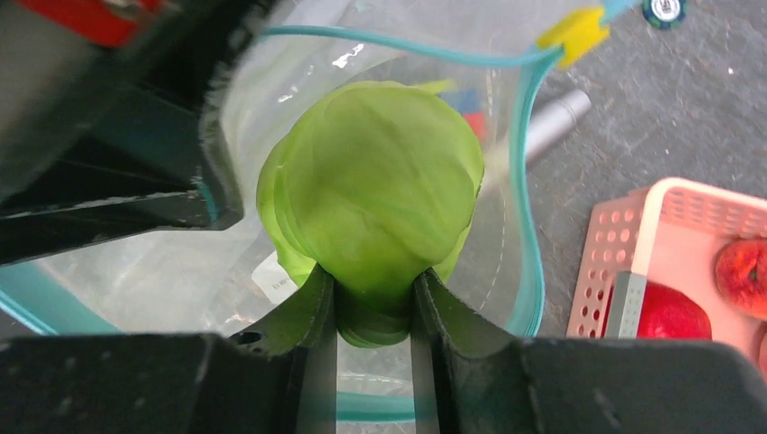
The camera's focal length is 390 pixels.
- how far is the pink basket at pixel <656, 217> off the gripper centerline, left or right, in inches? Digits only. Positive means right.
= +6.8
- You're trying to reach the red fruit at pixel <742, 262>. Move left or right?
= right
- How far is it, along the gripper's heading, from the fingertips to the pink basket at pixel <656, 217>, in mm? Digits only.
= 71
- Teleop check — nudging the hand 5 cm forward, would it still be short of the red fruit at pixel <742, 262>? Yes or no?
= Yes
